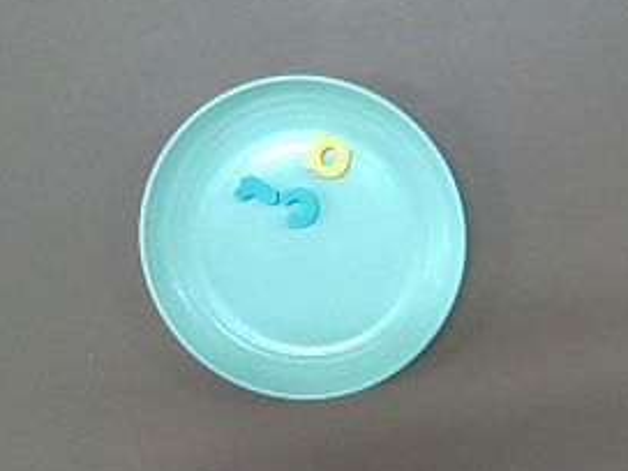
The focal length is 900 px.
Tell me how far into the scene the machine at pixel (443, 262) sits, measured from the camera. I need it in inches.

not in view

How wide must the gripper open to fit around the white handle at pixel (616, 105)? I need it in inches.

can't see any white handle

